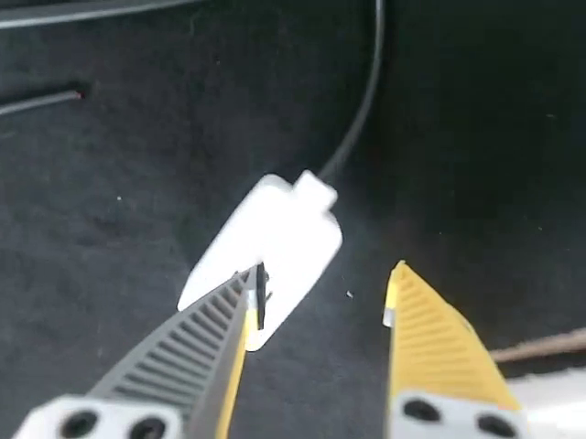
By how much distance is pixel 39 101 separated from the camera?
123 mm

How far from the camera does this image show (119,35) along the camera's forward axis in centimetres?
11.6

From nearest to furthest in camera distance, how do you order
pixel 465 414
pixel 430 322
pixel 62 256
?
pixel 465 414, pixel 430 322, pixel 62 256

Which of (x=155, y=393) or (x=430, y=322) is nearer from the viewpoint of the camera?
(x=155, y=393)

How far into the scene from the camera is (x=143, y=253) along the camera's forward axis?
145 mm

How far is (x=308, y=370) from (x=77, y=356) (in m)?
0.091

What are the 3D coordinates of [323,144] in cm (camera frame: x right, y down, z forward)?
(1.2, -2.2, 12.8)

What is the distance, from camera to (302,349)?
163mm

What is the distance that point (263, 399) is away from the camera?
0.174 metres

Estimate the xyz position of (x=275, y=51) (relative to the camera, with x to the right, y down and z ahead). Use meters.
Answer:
(-0.002, -0.046, 0.117)

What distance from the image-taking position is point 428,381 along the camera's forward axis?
83mm

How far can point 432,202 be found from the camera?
0.136 m

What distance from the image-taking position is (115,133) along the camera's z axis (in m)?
0.127

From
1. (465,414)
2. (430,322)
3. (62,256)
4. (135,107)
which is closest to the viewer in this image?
(465,414)

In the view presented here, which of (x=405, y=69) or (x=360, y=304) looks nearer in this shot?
(x=405, y=69)

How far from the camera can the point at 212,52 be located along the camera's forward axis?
0.386 feet

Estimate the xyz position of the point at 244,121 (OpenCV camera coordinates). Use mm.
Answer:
(-12, -28, 126)

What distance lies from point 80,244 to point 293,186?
0.250 feet

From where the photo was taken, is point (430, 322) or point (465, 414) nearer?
point (465, 414)

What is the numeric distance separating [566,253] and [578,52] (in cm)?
6.7

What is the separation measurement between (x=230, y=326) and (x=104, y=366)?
0.093 m

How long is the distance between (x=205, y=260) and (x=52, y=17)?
0.083 m

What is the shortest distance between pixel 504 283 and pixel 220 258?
101 millimetres
